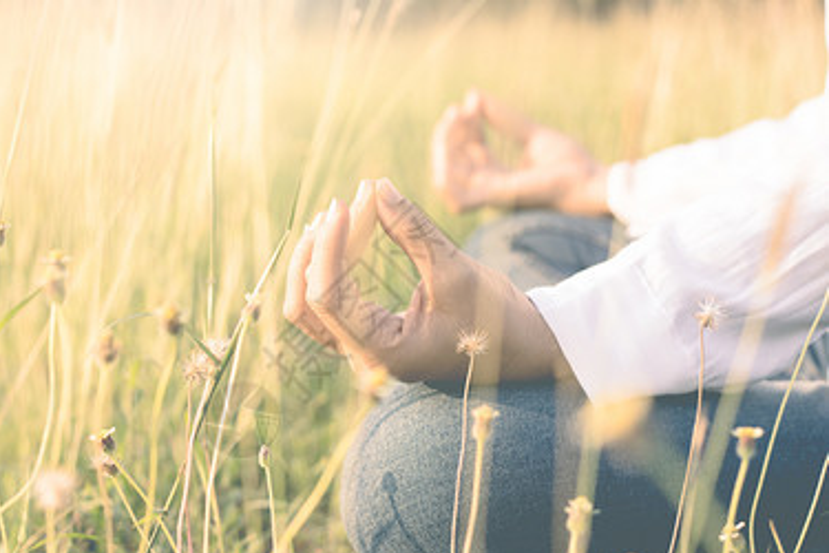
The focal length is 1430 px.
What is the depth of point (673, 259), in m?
0.79
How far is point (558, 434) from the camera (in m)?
0.82
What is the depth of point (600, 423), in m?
0.81
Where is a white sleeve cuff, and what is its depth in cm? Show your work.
Location: (617, 332)
Endpoints: (562, 282), (679, 392)
Size in pixels = sqrt((679 - 562)^2 + (392 - 282)^2) = 161 px
Actual size ≈ 9.0 cm
Distance from the camera = focal length * actual size / size in pixels = 1430 * 9.0 / 161 = 79.9 cm
